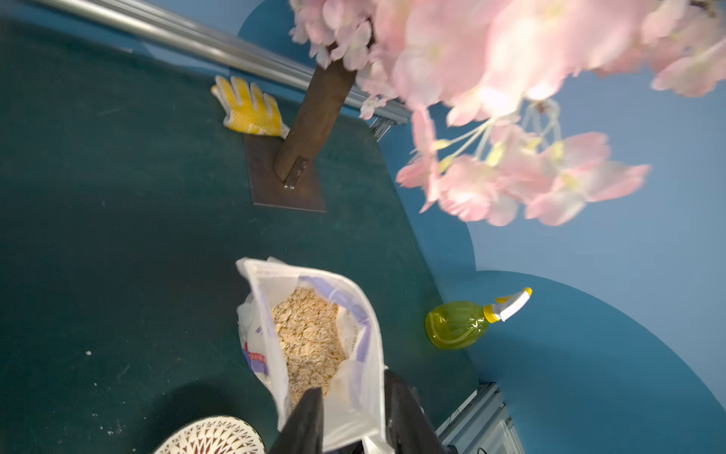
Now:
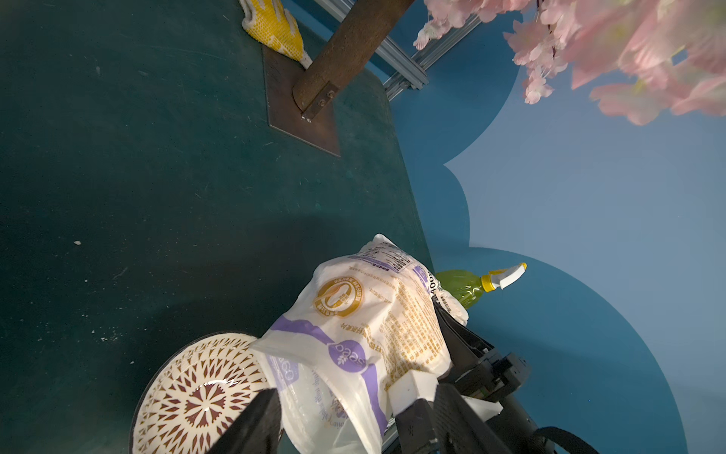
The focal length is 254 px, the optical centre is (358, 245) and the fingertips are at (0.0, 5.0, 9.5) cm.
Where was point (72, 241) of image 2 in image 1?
[84, 353]
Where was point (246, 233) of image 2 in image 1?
[234, 310]
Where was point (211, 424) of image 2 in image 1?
out of view
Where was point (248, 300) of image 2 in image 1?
[238, 373]
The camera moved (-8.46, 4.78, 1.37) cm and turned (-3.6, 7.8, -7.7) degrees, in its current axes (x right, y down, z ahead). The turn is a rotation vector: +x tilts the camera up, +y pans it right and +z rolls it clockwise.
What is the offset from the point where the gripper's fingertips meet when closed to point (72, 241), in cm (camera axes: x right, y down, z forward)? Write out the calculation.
Same point in image 1: (84, 353)
Lens distortion: small
Without the rotation = (84, 353) rotated by (3.6, -7.8, 7.7) degrees = (-10, 307)
Shift in x = -10 − 72 = -82 px
Pixels from centre = -10 − 358 = -368 px
Depth = (focal length × move right − pixels from centre × move ahead) ÷ shift = (254 × (-8.46) − (-368) × 1.37) ÷ (-82) = (-2148.84 − (-504.16)) ÷ (-82) = -1644.68 ÷ (-82) = 20.1 cm
Right of the camera = (x − centre x) × depth ÷ focal length = (72 − 358) × 20.1 ÷ 254 = -22.6 cm
Down from the camera = (y − centre y) × depth ÷ focal length = (241 − 245) × 20.1 ÷ 254 = -0.3 cm
From the fingertips = (right, down, depth) − fingertips = (-22.6, -0.3, 20.1) − (0.0, 5.0, 9.5) = (-22.6, -5.3, 10.6) cm
Between the fingers? no
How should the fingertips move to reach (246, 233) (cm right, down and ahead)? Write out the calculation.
Same point in image 1: (234, 310)
Lens distortion: small
Without the rotation = (234, 310) rotated by (3.6, -7.8, 7.7) degrees = (183, 277)
Shift in x = 183 − 246 = -63 px
Pixels from centre = 183 − 358 = -175 px
Depth = (focal length × move right − pixels from centre × move ahead) ÷ shift = (254 × (-8.46) − (-175) × 1.37) ÷ (-63) = (-2148.84 − (-239.75)) ÷ (-63) = -1909.09 ÷ (-63) = 30.3 cm
Right of the camera = (x − centre x) × depth ÷ focal length = (246 − 358) × 30.3 ÷ 254 = -13.4 cm
Down from the camera = (y − centre y) × depth ÷ focal length = (233 − 245) × 30.3 ÷ 254 = -1.4 cm
From the fingertips = (right, down, depth) − fingertips = (-13.4, -1.4, 30.3) − (0.0, 5.0, 9.5) = (-13.4, -6.4, 20.8) cm
Between the fingers? no
